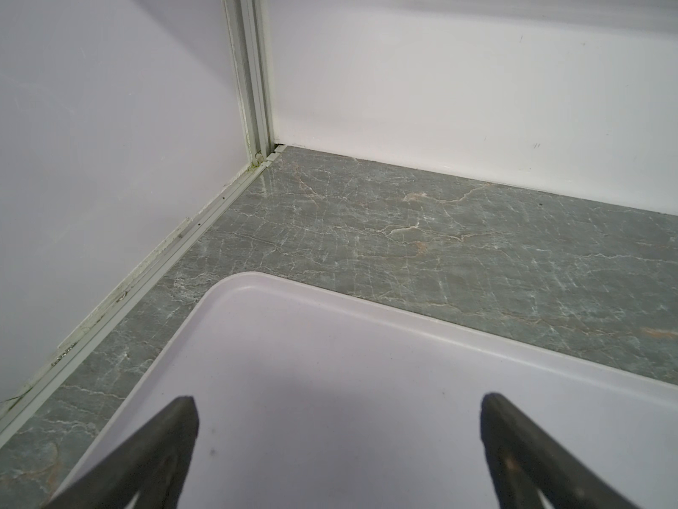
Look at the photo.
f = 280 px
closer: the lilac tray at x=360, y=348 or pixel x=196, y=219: the lilac tray at x=360, y=348
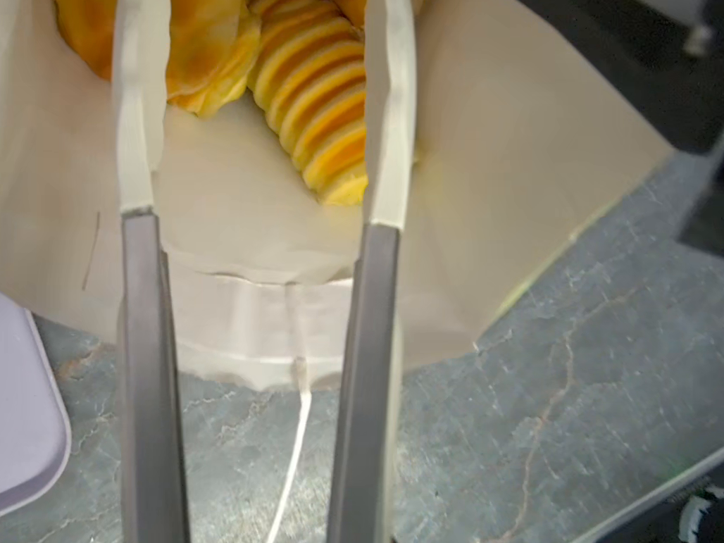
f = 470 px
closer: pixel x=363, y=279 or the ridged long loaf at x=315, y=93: pixel x=363, y=279
